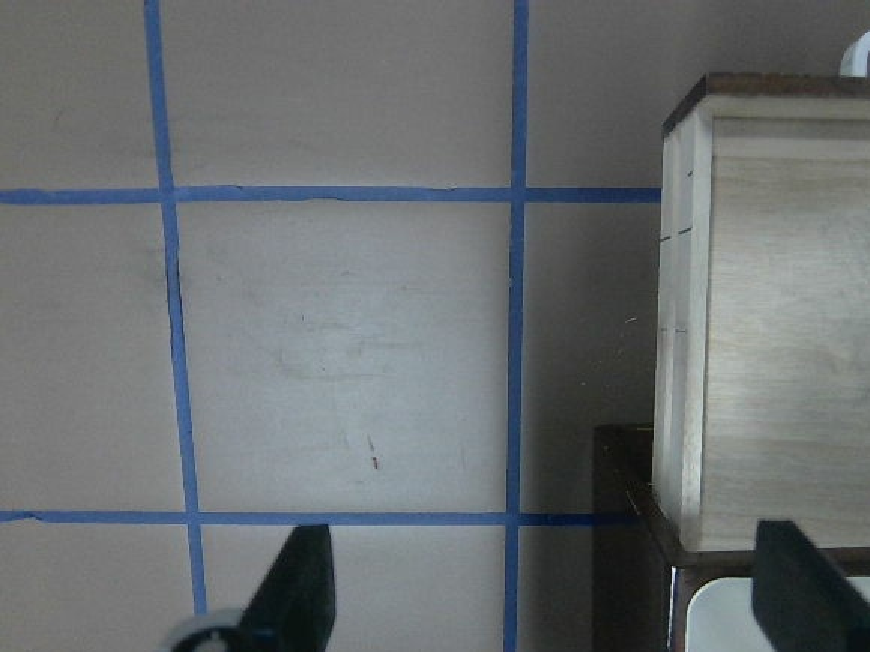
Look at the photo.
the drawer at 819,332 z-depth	0.378 m
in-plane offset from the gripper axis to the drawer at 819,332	0.159 m to the right; 0.006 m up
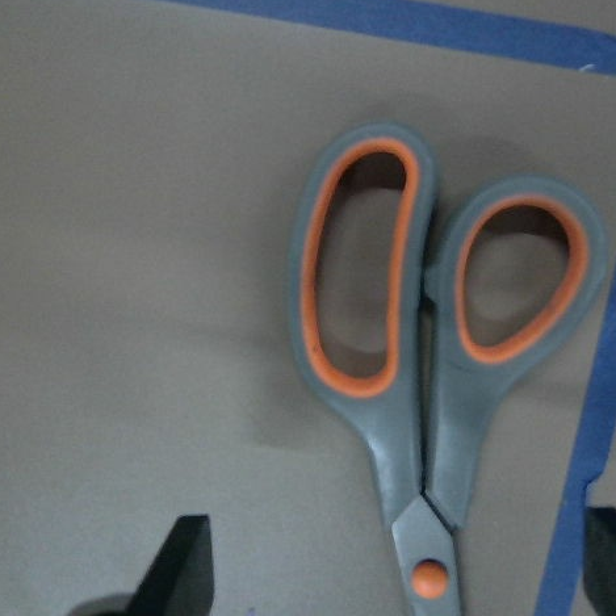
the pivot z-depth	0.168 m
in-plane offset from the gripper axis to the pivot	0.011 m to the right; 0.019 m down
